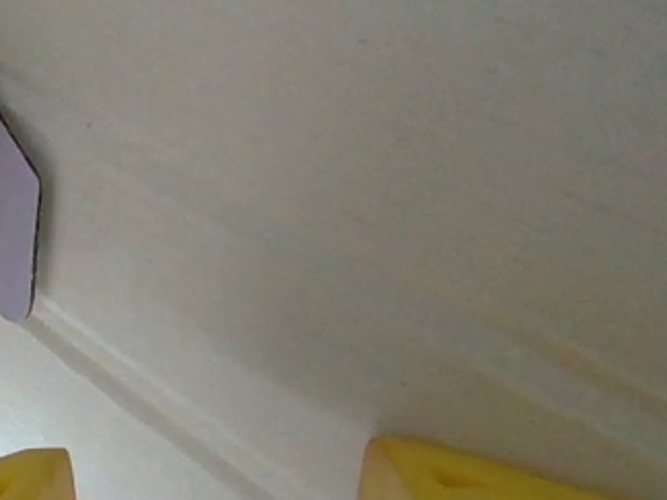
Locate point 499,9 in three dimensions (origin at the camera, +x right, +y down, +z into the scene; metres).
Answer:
(0.015, -0.022, 0.074)

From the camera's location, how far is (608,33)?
0.070m

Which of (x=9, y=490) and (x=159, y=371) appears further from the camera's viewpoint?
(x=159, y=371)

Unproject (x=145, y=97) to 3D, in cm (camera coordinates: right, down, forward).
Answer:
(-2.5, -2.0, 10.2)

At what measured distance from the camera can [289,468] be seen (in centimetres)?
11.0

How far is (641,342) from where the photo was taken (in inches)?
3.08

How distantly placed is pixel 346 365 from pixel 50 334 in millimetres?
60

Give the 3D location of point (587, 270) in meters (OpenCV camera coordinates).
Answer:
(0.023, 0.002, 0.078)

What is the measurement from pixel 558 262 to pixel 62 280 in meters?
0.079

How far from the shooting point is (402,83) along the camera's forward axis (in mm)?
82

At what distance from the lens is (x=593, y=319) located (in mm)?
80

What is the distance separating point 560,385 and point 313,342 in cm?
2.9

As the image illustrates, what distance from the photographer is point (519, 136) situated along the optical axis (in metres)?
0.077

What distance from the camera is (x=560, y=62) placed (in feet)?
0.240

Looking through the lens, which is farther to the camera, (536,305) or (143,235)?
(143,235)

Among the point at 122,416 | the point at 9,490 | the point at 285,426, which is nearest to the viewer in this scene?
the point at 9,490

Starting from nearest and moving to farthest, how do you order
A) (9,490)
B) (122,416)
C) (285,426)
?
(9,490) < (285,426) < (122,416)

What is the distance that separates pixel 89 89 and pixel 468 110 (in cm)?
5.5

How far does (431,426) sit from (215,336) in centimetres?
3.2

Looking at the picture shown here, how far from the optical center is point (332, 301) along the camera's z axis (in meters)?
0.096

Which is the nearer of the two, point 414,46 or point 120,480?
point 414,46

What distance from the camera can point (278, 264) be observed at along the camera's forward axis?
0.099 meters
